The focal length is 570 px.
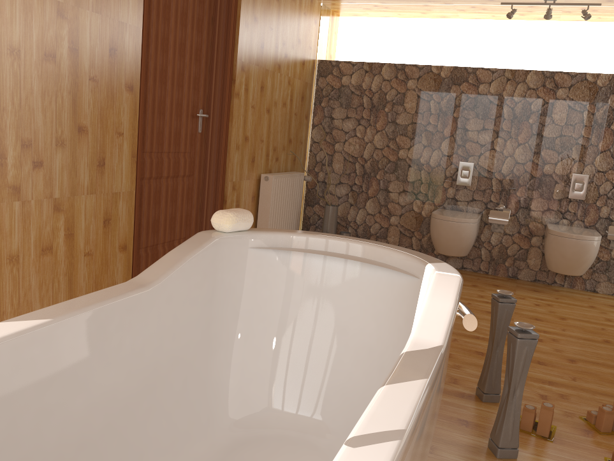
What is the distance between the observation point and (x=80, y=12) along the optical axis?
249 cm

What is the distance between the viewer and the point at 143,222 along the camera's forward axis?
11.1 ft

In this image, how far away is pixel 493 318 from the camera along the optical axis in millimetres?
2373

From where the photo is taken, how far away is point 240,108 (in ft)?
13.1

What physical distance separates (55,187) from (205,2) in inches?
70.2

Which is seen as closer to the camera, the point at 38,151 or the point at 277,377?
the point at 277,377

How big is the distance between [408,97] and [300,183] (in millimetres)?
1191

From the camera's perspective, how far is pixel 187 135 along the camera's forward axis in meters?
3.69

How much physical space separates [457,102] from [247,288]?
3423 mm

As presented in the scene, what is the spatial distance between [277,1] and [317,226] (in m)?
2.03

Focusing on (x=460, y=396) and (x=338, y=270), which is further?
(x=460, y=396)

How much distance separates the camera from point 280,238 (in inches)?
79.2

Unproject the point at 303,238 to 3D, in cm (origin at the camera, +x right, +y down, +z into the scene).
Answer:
(-1, 3, 203)

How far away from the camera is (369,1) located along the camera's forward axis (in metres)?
4.87

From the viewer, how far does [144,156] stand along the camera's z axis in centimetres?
332

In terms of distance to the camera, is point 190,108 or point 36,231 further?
point 190,108

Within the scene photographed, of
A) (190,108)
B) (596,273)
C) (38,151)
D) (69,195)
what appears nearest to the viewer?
(38,151)

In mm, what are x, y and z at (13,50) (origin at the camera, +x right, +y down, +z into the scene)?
(-1145, -700, 2196)

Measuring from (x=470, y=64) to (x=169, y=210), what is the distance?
2.78m

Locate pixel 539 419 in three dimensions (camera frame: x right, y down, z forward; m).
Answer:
(0.89, 0.72, 2.16)

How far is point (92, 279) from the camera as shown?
281 cm

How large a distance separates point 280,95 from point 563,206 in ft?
8.06

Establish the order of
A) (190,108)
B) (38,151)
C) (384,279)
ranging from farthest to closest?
(190,108)
(38,151)
(384,279)
